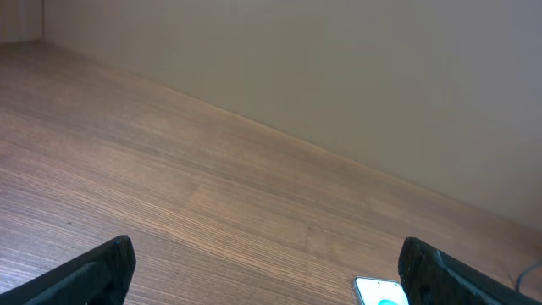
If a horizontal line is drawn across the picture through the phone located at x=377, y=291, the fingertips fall above it.
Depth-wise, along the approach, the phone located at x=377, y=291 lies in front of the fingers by 147 millimeters.
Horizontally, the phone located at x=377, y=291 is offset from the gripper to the right.
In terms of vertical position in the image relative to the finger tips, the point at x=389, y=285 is further down.
